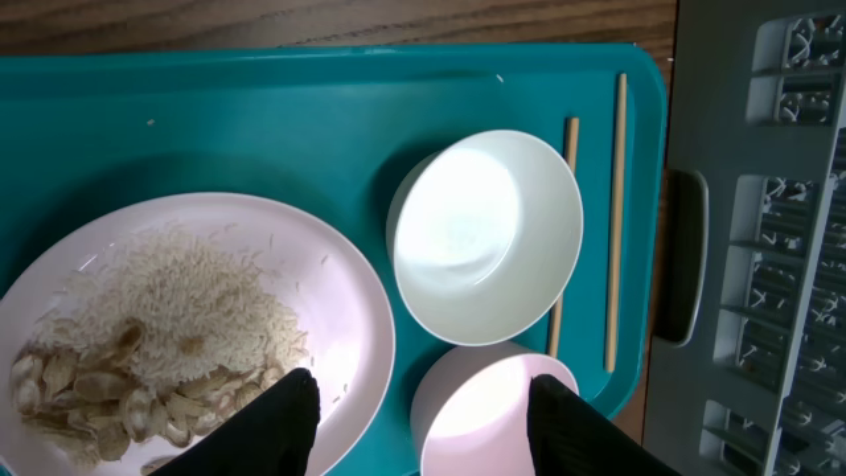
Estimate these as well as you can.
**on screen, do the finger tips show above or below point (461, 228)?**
below

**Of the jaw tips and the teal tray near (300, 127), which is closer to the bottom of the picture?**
the jaw tips

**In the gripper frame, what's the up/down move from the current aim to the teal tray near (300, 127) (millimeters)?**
26 mm up

